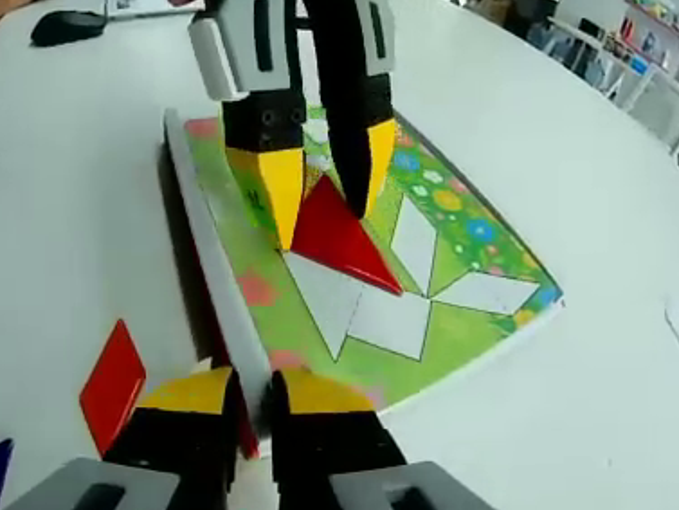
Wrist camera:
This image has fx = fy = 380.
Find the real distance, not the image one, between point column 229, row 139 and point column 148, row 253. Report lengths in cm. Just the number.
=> 7.9
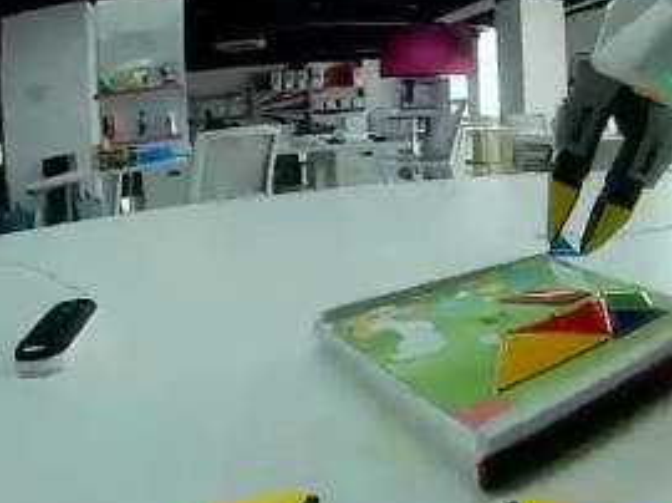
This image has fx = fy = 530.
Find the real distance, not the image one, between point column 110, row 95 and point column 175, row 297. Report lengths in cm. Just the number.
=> 366.6
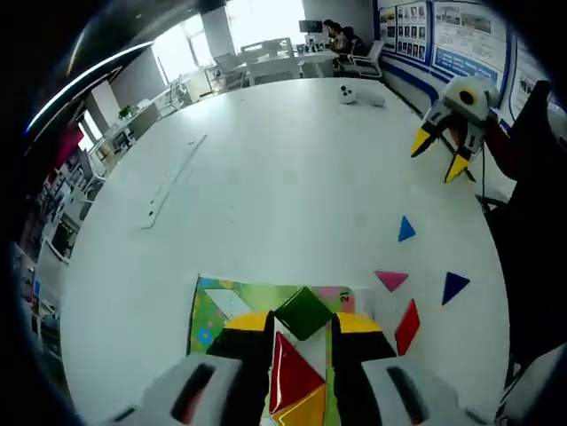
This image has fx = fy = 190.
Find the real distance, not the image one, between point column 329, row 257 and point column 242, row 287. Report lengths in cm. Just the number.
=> 9.8
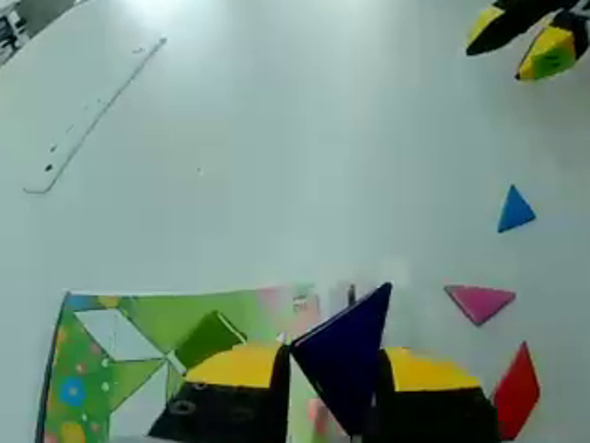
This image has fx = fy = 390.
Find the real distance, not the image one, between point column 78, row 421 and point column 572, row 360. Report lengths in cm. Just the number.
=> 25.9
